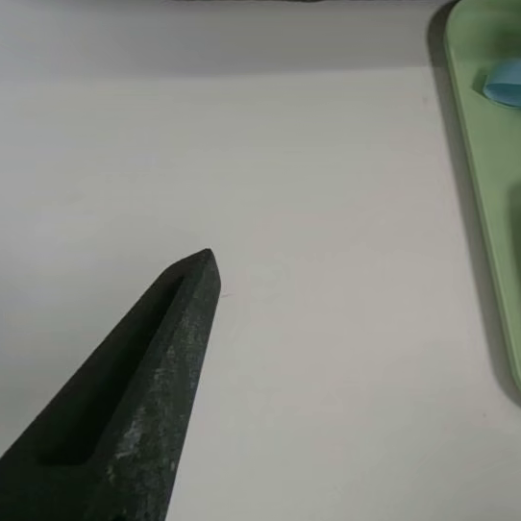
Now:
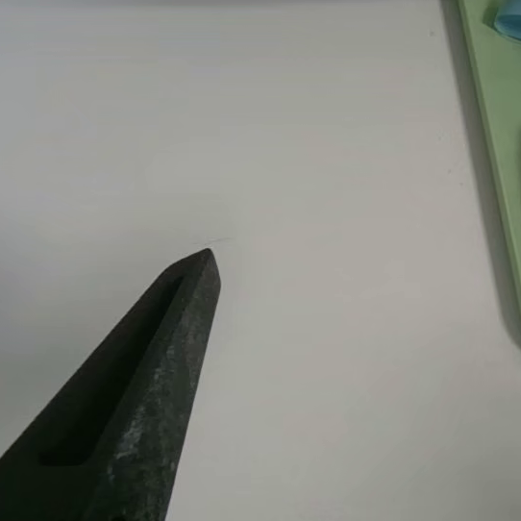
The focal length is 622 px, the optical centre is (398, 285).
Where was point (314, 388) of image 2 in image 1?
[311, 438]
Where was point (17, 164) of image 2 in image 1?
[31, 223]
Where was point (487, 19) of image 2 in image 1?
[476, 86]
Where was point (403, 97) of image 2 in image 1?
[397, 159]
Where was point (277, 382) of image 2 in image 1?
[275, 432]
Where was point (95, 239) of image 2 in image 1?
[103, 294]
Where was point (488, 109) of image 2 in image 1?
[478, 170]
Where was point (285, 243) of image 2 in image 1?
[284, 298]
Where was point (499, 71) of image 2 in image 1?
[488, 134]
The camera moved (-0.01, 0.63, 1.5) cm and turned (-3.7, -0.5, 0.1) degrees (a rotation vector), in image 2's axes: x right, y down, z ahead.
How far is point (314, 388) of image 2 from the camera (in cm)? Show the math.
In image 1: (311, 438)
Lens distortion: small
With the camera's turn undone = (311, 438) rotated by (3.7, 0.5, -0.1) degrees = (318, 396)
Parallax in y = 396 − 388 = 8 px, too small to triangulate
Depth by eye ≈ 30.2 cm
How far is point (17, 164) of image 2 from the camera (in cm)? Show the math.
In image 1: (31, 223)
Lens distortion: small
With the camera's turn undone = (31, 223) rotated by (3.7, 0.5, -0.1) degrees = (35, 183)
Parallax in y = 183 − 164 = 19 px
Pixels from centre = 183 − 285 = -102 px
Depth = (focal length × move down − pixels from centre × move ahead) / parallax = (622 × 0.63 − (-102) × 1.5) / 19 = (391.86 − (-153)) / 19 = 544.86 / 19 = 28.7 cm
